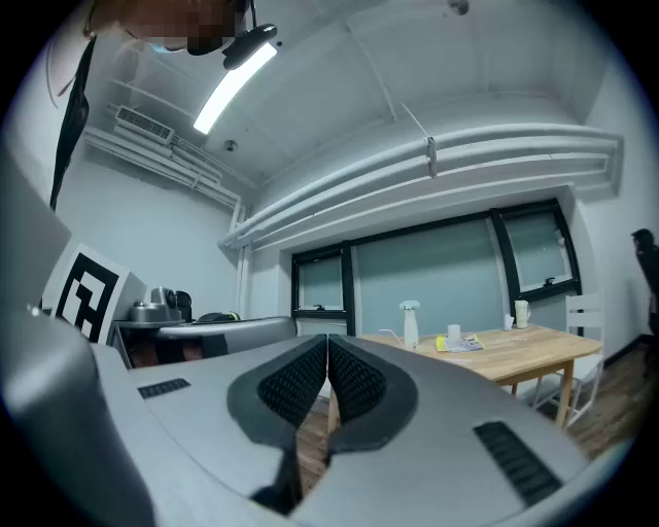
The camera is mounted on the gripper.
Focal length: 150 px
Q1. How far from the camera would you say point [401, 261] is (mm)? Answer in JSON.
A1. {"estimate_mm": 1568}

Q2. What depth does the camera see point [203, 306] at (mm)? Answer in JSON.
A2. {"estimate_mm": 1856}

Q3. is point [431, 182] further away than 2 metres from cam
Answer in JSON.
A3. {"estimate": false}

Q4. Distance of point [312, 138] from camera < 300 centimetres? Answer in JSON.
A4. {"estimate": true}

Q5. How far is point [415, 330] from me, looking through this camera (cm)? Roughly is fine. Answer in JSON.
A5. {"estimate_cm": 87}

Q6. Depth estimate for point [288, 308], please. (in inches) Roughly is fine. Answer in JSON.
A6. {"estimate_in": 82}

